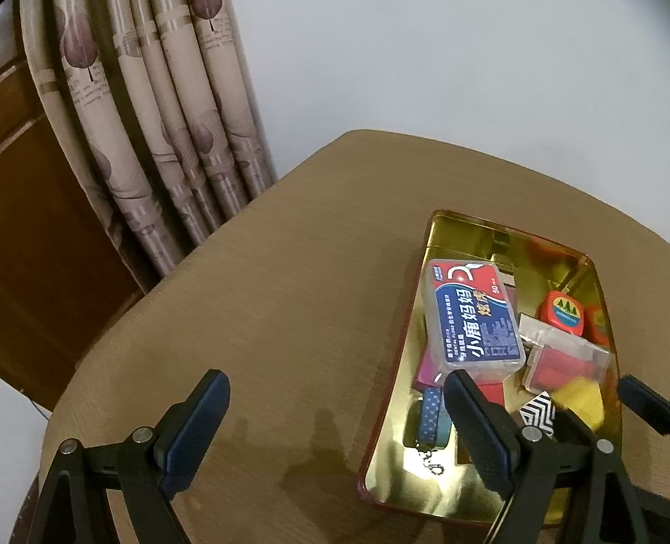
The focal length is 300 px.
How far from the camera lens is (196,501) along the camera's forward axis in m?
0.152

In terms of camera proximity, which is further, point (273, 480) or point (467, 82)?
point (467, 82)

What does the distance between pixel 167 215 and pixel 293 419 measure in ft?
2.111

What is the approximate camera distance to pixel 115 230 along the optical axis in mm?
545

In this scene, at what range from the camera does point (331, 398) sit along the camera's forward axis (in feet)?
0.681

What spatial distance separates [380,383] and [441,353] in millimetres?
67

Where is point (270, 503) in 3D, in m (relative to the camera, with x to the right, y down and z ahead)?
(-0.045, 0.158, 0.154)

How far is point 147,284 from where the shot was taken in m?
0.652

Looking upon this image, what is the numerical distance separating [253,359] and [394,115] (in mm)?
493

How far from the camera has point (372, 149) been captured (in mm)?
487

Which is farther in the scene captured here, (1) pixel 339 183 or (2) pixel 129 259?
(2) pixel 129 259

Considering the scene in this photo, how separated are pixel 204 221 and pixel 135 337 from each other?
0.545 meters

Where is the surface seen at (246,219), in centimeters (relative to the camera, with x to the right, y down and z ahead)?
(-11.5, -7.0, 37.3)

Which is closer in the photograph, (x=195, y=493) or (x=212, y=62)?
(x=195, y=493)

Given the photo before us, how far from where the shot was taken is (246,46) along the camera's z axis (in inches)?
21.24

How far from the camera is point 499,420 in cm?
7.2

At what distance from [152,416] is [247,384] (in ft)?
0.318

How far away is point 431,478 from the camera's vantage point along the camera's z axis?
0.500 feet

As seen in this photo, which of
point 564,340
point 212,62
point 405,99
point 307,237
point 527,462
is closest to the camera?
point 527,462

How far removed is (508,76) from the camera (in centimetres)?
32.8

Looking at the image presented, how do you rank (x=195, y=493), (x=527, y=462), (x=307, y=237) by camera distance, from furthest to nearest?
(x=307, y=237), (x=195, y=493), (x=527, y=462)

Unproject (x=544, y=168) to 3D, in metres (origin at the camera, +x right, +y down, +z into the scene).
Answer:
(0.356, -0.185, 0.391)

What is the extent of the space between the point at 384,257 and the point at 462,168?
0.248m
